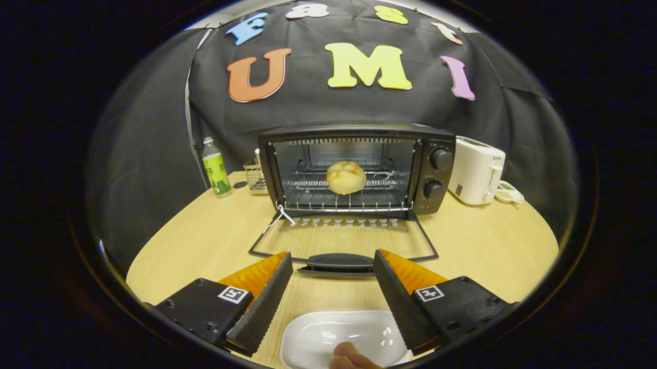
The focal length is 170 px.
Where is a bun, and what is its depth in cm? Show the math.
Pixel: (346, 177)
Edge pixels: (326, 178), (366, 178)
Size in pixels = 366 − 326 = 40 px
Real size ≈ 6.6 cm
Depth = focal length × real size ÷ size in pixels = 170 × 6.6 ÷ 40 = 28.1 cm
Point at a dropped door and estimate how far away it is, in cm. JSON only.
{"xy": [343, 245], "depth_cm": 25.8}
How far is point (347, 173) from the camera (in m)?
0.263
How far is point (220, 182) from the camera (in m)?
0.412
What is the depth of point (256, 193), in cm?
43.7
